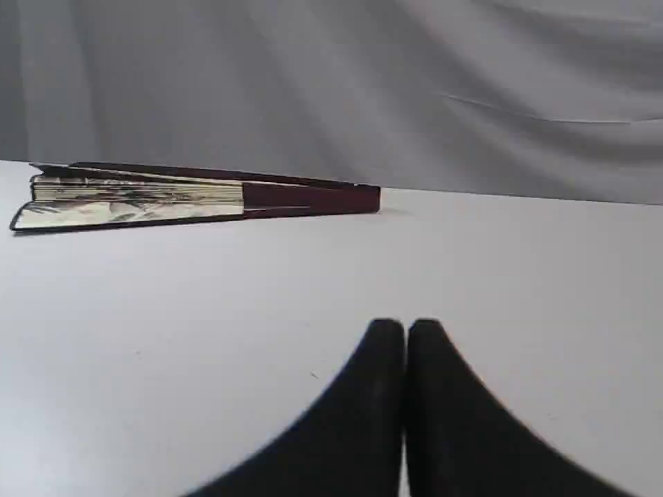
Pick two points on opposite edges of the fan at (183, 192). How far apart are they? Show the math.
Actual size ≈ 32.4 cm
Edge pixels: (30, 199), (367, 185)
Apparent size = sqrt((367 - 30)^2 + (199 - 185)^2) = 337 px
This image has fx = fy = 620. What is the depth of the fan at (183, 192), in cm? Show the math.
Depth = focal length * actual size / apparent size = 620 * 32.4 / 337 = 59.6 cm
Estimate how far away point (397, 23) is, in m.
1.17
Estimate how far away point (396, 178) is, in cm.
130.9
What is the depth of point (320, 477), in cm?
6.3
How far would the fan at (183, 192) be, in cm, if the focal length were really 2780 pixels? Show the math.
Depth = focal length * actual size / apparent size = 2780 * 32.4 / 337 = 267.3 cm
